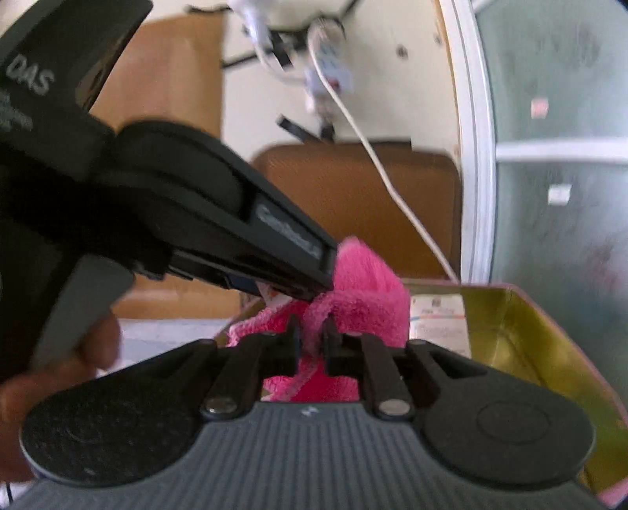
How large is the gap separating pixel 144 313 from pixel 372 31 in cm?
64.0

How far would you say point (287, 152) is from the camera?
1.352 ft

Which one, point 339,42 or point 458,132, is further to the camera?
point 458,132

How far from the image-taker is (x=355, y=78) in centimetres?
41.2

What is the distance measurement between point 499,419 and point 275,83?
47.7 cm

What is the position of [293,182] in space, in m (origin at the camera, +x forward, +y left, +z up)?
(0.416, 0.017, 0.099)

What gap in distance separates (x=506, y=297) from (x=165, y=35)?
647 mm

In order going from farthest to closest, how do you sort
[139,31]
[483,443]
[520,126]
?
[139,31], [520,126], [483,443]

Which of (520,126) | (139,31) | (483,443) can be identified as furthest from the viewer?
(139,31)

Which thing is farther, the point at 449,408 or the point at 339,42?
the point at 339,42

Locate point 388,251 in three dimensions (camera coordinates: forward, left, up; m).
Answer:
(0.447, -0.129, -0.001)

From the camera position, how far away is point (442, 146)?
0.446 meters

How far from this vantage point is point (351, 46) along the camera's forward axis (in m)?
0.398

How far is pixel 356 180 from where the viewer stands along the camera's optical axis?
0.419m

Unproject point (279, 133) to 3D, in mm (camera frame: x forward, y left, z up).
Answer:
(424, 41, 181)

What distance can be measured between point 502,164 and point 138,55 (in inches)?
24.49

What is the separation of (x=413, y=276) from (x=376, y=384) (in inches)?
16.89

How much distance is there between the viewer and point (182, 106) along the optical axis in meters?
0.394

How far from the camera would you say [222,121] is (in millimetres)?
411

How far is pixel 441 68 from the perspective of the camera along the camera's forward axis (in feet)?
1.355

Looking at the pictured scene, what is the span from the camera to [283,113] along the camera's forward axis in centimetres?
41.7

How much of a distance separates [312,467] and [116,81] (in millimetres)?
561

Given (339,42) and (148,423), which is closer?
(148,423)
